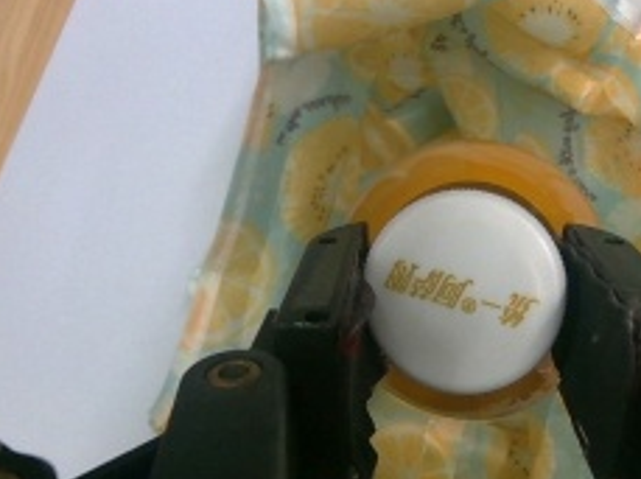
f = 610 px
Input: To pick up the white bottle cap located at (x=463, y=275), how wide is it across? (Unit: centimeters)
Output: I'd say 2.9 centimeters.
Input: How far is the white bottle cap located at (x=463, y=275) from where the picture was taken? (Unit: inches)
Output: Approximately 3.7 inches.
